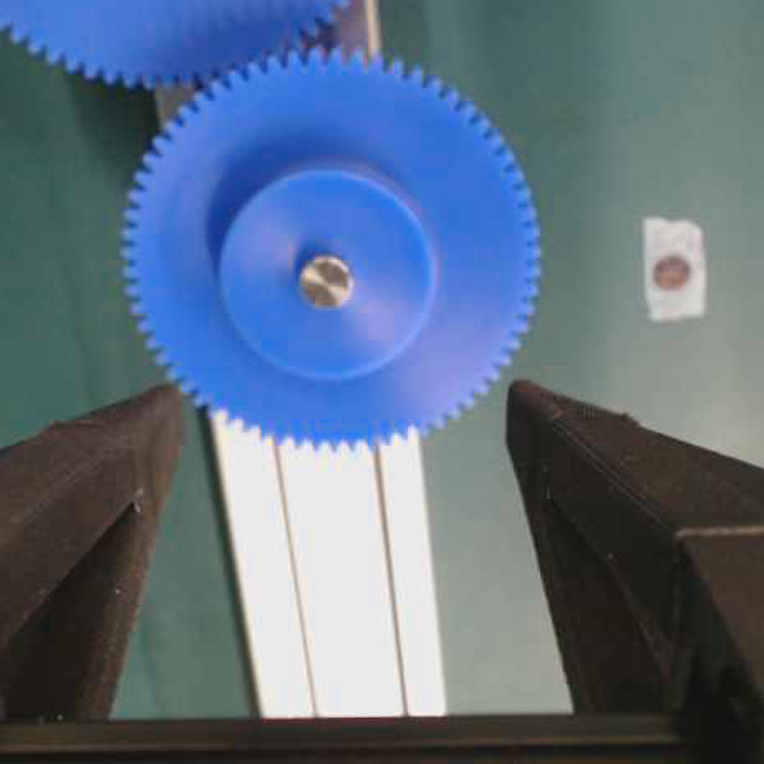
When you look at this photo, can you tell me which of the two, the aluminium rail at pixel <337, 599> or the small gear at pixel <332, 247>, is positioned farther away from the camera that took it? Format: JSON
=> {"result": "aluminium rail"}
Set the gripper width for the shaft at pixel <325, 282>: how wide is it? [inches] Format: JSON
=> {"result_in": 0.4}
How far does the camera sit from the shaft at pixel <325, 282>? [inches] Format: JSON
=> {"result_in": 8.3}
